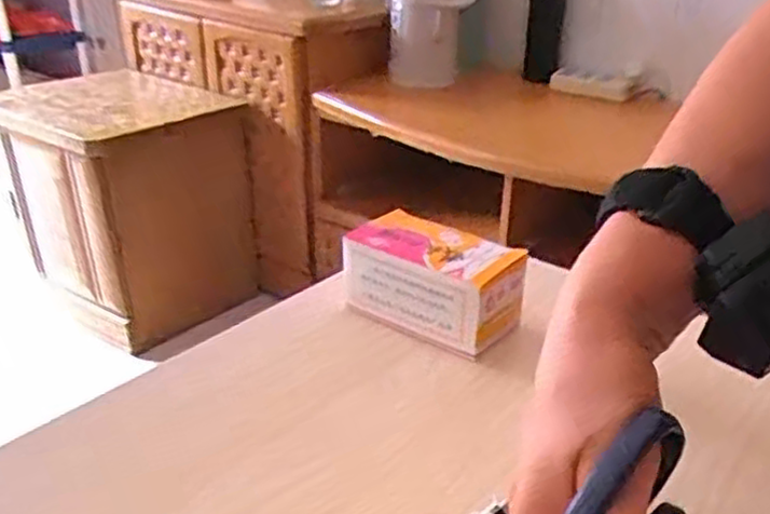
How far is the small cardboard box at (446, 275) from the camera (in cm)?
50.6
